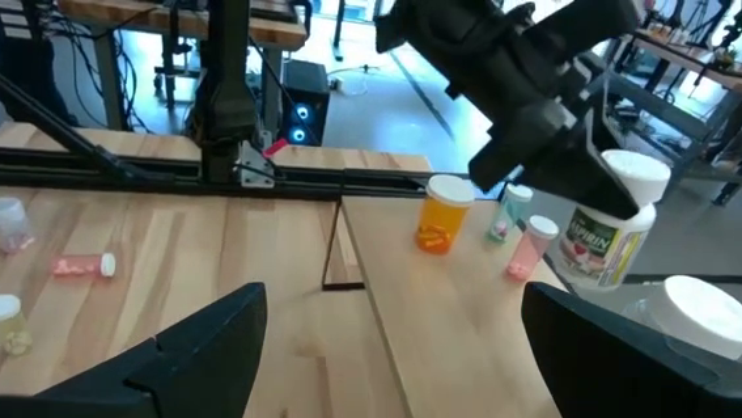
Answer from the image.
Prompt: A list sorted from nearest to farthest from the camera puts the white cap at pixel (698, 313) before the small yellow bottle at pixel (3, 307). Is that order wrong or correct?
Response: correct

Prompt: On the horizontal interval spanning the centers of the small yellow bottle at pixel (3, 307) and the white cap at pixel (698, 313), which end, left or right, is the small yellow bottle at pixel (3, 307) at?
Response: left

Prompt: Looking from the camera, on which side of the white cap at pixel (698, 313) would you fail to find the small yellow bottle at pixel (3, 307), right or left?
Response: right

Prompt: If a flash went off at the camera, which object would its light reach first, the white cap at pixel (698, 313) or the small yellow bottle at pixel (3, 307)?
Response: the white cap

